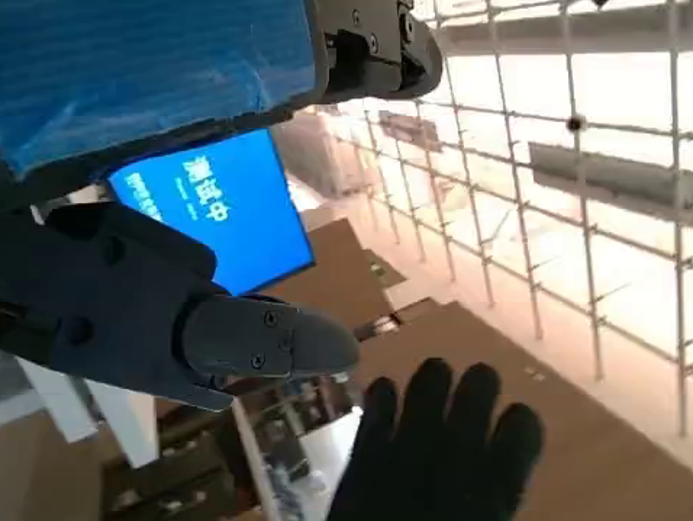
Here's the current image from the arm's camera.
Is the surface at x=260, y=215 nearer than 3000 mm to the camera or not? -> yes
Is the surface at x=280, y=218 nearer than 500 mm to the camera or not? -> no
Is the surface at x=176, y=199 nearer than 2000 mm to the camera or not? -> yes
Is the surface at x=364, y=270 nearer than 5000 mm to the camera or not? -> yes
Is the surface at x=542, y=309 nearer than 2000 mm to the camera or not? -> no
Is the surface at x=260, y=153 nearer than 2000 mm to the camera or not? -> yes
